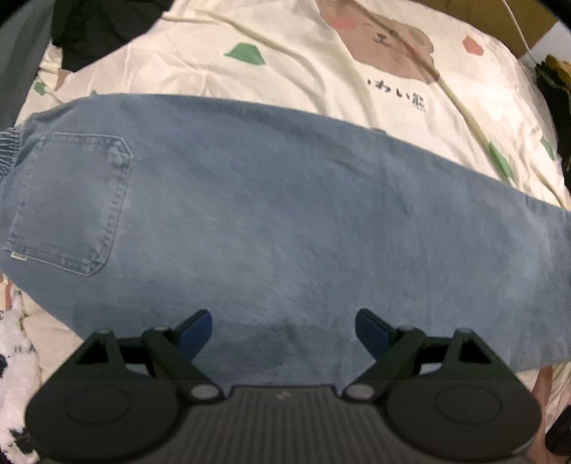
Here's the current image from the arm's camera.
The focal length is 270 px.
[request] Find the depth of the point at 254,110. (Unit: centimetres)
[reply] About 21.0 centimetres
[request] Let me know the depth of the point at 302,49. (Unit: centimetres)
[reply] About 24.5 centimetres
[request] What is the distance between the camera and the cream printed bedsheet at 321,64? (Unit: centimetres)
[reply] About 24.1 centimetres
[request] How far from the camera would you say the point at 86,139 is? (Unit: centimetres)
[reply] About 20.0 centimetres
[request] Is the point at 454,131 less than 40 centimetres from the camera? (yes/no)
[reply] Yes
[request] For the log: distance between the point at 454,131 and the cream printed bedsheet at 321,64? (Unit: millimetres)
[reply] About 169 millimetres
